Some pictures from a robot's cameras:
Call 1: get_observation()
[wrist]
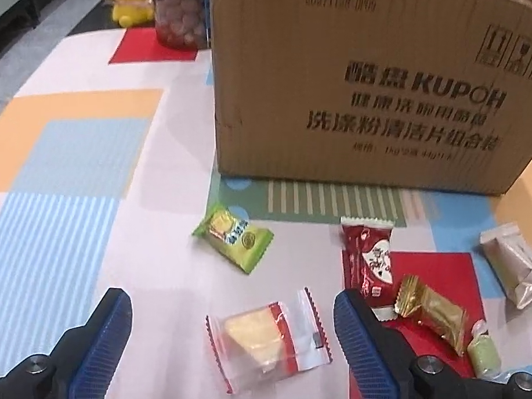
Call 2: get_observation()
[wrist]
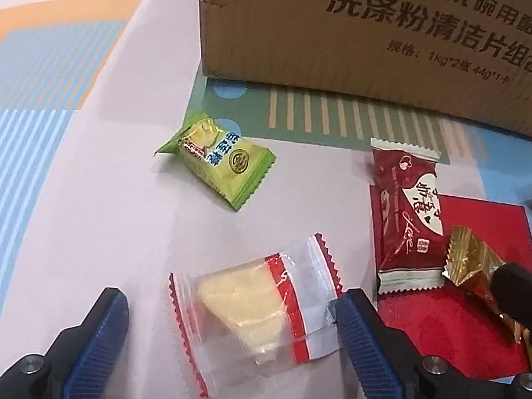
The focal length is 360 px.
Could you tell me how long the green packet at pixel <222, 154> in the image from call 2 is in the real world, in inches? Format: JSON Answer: {"value_in": 1.5}
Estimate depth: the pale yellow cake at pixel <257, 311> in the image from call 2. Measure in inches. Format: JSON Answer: {"value_in": 4.3}
